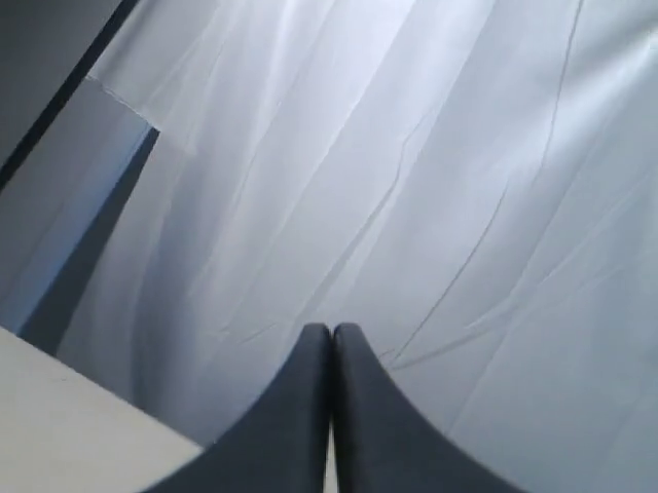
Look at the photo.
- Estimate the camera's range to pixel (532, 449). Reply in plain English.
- Around 85.7 centimeters.
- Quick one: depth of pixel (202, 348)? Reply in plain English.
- 89.5 centimeters or so.
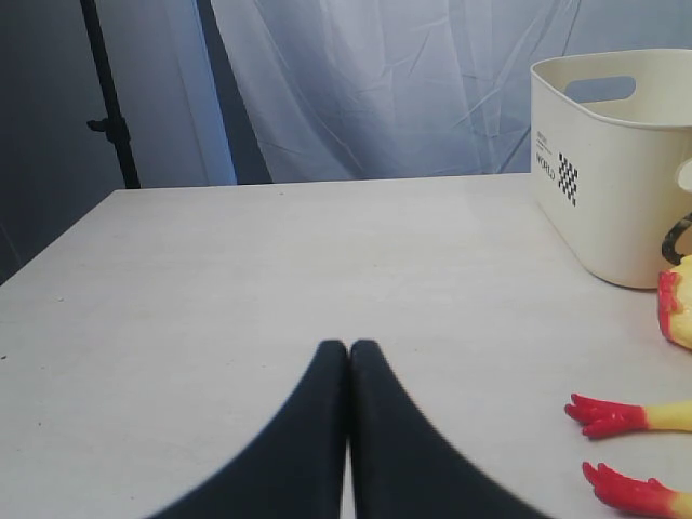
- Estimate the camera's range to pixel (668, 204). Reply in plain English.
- Around 39.8 centimeters.
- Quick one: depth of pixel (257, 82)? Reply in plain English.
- 96.7 centimeters or so.
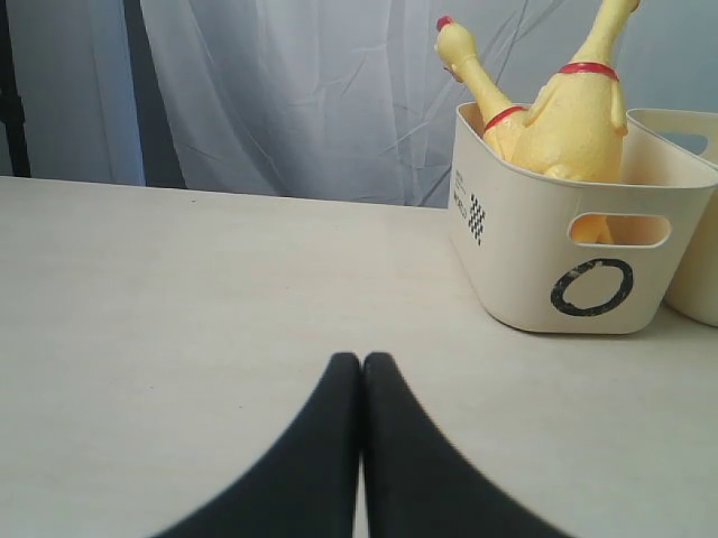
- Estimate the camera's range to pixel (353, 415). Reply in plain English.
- Around 9.1 centimeters.
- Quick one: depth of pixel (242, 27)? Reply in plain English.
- 84.4 centimeters or so.
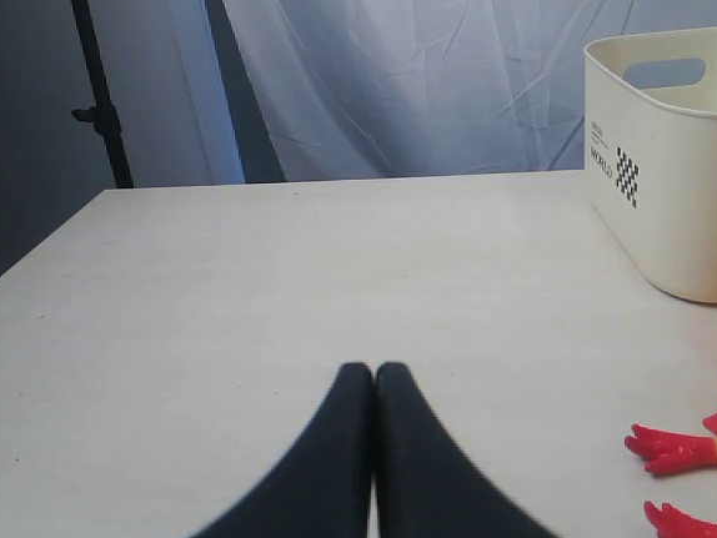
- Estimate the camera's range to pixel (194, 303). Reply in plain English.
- Around 52.9 centimeters.
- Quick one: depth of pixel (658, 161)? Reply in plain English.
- 41.3 centimeters or so.
